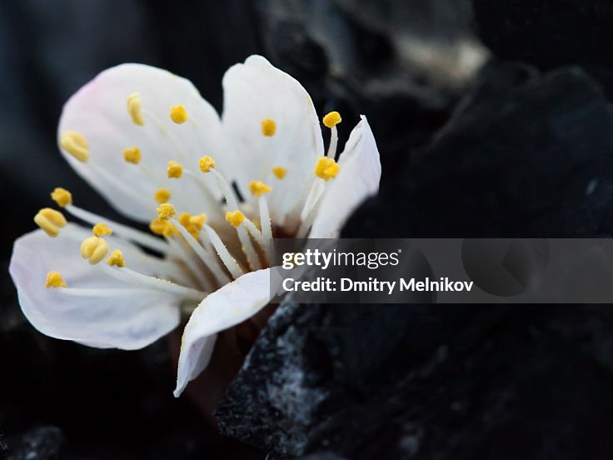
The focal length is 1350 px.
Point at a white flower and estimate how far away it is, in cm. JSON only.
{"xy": [184, 207], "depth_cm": 9.2}
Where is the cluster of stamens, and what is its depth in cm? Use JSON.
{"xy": [188, 226], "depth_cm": 8.7}
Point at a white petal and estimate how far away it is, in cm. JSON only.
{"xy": [151, 138], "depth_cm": 9.2}
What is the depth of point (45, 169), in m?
0.128
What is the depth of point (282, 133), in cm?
8.8
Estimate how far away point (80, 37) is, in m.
0.135
